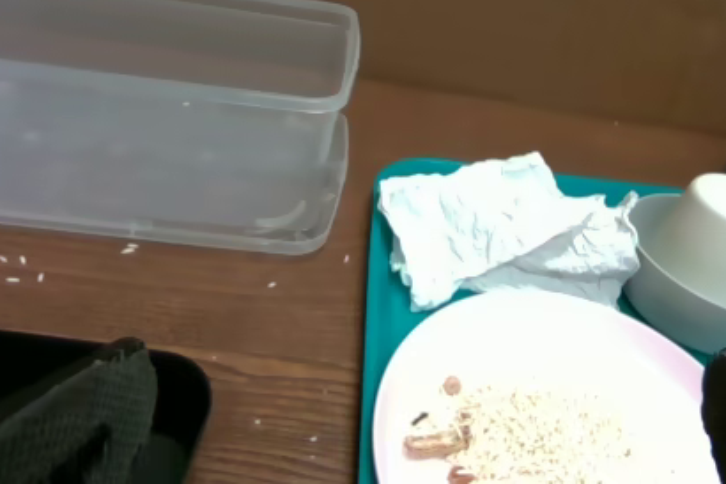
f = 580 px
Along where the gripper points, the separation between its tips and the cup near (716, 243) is 20 centimeters.
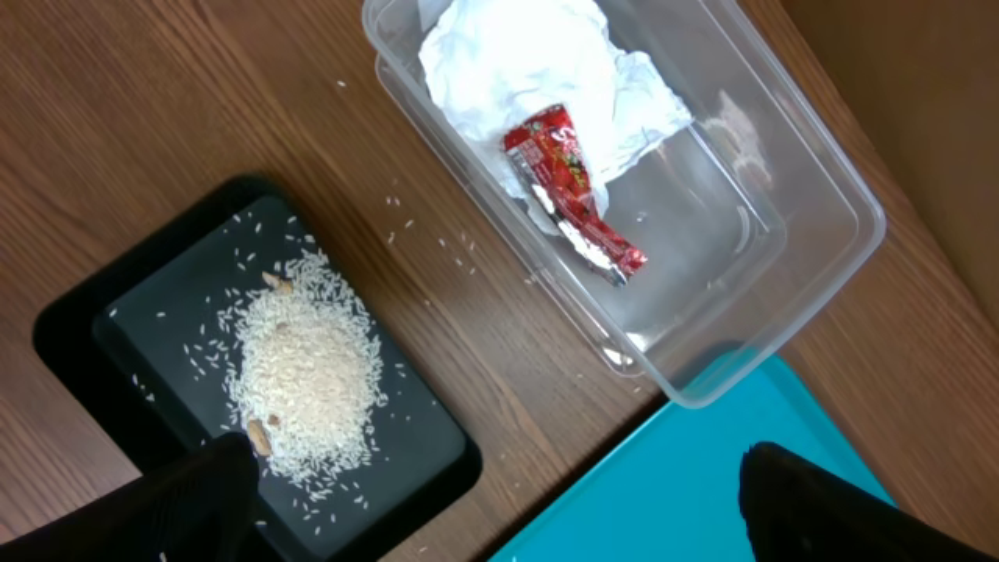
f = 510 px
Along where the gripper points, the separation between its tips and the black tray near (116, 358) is 23 centimeters.
